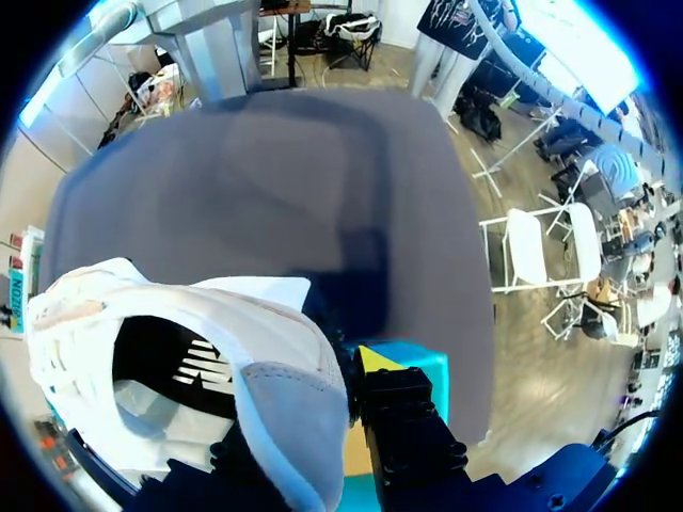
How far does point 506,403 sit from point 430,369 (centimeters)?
175.4
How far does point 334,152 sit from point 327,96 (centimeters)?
20.9
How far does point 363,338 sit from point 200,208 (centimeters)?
40.8
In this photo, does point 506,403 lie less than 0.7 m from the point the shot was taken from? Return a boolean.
false
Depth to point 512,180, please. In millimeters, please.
1523
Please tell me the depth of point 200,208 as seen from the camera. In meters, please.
0.391
